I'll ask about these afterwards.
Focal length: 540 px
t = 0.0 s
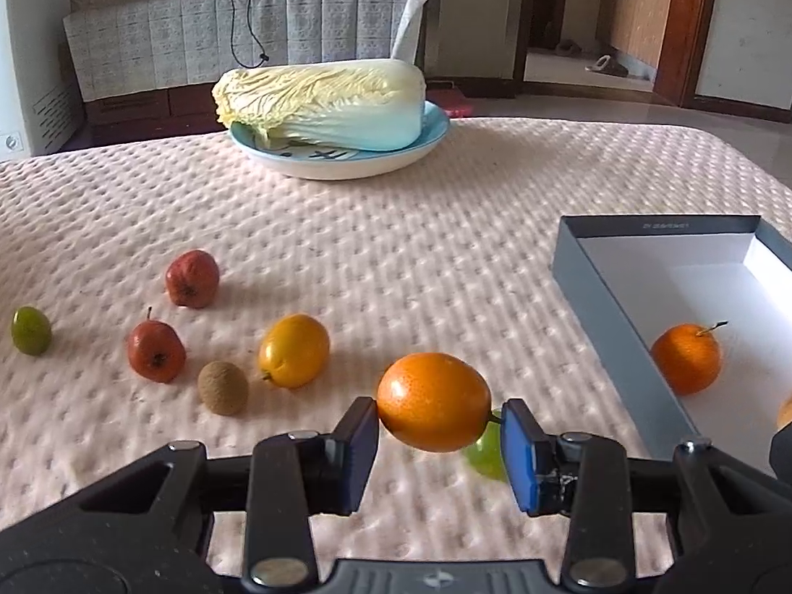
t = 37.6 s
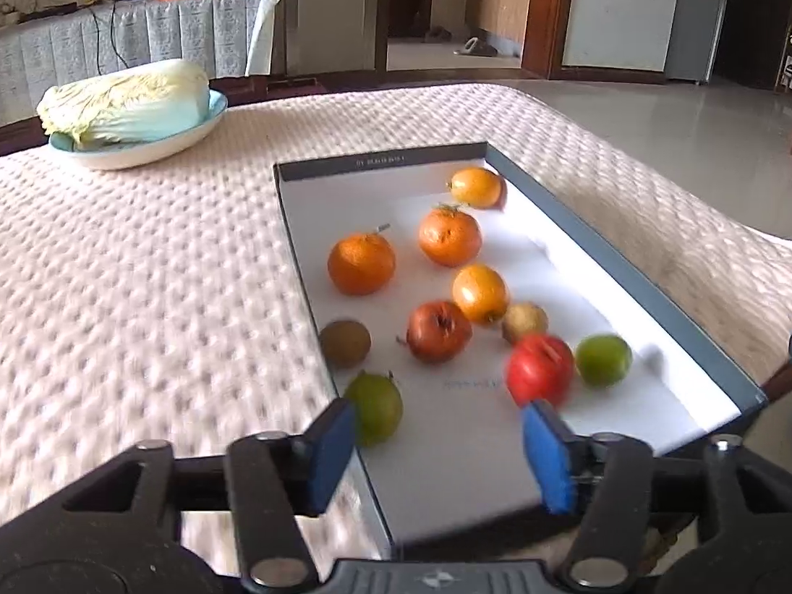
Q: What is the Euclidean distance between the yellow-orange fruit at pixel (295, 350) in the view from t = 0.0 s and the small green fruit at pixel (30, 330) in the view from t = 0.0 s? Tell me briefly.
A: Approximately 16.6 cm.
